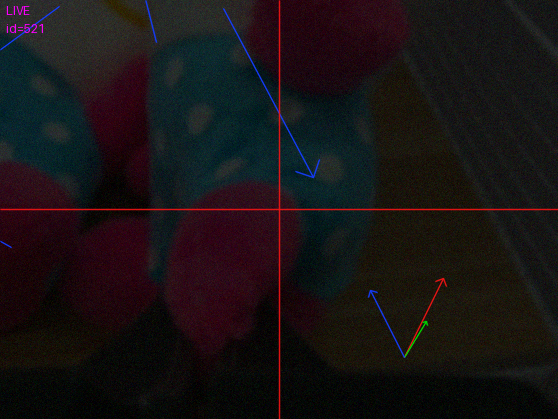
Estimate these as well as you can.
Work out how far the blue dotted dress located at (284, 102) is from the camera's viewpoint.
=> 117 mm
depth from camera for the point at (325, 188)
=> 115 mm
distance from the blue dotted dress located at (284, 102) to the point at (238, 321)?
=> 48 mm
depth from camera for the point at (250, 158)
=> 117 mm
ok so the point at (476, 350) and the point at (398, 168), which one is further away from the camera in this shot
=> the point at (398, 168)
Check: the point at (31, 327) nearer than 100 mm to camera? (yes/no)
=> no
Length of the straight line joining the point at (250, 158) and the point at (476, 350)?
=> 106 mm
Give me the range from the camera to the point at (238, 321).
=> 92 mm
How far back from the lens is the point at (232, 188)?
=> 106 mm
